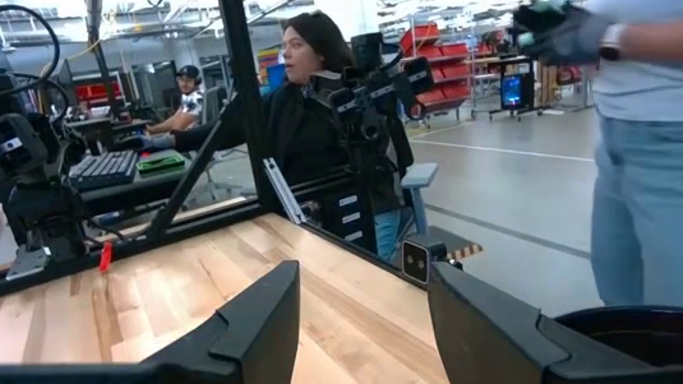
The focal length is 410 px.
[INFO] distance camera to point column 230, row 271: 0.58 m.
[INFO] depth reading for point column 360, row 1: 4.50 m.
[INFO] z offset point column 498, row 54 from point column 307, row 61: 3.52 m.
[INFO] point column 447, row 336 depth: 0.09 m.
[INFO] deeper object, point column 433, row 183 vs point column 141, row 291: Point column 433, row 183.
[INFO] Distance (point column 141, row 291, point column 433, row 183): 3.48 m.
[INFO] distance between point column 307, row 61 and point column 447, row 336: 1.45 m.
